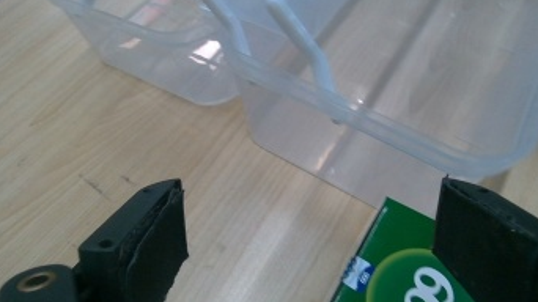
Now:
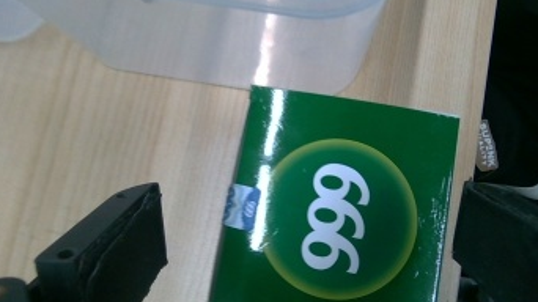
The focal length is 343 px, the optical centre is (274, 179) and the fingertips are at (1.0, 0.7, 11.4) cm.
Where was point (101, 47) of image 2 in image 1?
[257, 127]
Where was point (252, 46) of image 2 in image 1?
[369, 167]
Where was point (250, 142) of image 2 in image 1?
[376, 232]
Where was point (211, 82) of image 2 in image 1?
[327, 181]
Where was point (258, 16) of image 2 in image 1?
[384, 149]
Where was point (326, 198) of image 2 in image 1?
[421, 290]
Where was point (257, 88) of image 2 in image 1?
[387, 198]
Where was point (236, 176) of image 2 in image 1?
[360, 252]
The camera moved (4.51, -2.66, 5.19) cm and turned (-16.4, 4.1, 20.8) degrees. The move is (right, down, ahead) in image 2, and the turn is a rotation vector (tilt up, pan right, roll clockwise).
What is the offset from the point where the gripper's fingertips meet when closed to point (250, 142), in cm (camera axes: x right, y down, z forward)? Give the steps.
Same point in image 1: (376, 232)
Lens distortion: small
With the camera's turn undone = (376, 232) rotated by (16.4, -4.1, -20.8) degrees = (345, 100)
Parallax in x = 345 - 250 = 95 px
Pixels from centre = 345 - 274 = 71 px
Depth = (focal length × move right - pixels from centre × move ahead) / parallax = (343 × 4.51 - 71 × 5.19) / 95 = (1546.93 - 368.49) / 95 = 1178.44 / 95 = 12.4 cm
Right of the camera = (x - centre x) × depth / focal length = (250 - 274) × 12.4 / 343 = -0.9 cm
Down from the camera = (y - centre y) × depth / focal length = (142 - 179) × 12.4 / 343 = -1.3 cm
Offset = (right, down, depth) - fingertips = (-0.9, -1.3, 12.4) - (1.0, 0.7, 11.4) = (-1.9, -2.0, 1.0) cm
Between the fingers? no
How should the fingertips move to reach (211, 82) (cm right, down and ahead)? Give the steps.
Same point in image 1: (327, 181)
Lens distortion: small
With the camera's turn undone = (327, 181) rotated by (16.4, -4.1, -20.8) degrees = (283, 67)
Parallax in x = 283 - 211 = 72 px
Pixels from centre = 283 - 274 = 9 px
Depth = (focal length × move right - pixels from centre × move ahead) / parallax = (343 × 4.51 - 9 × 5.19) / 72 = (1546.93 - 46.71) / 72 = 1500.22 / 72 = 20.8 cm
Right of the camera = (x - centre x) × depth / focal length = (211 - 274) × 20.8 / 343 = -3.8 cm
Down from the camera = (y - centre y) × depth / focal length = (82 - 179) × 20.8 / 343 = -5.9 cm
Offset = (right, down, depth) - fingertips = (-3.8, -5.9, 20.8) - (1.0, 0.7, 11.4) = (-4.8, -6.6, 9.4) cm
Between the fingers? no
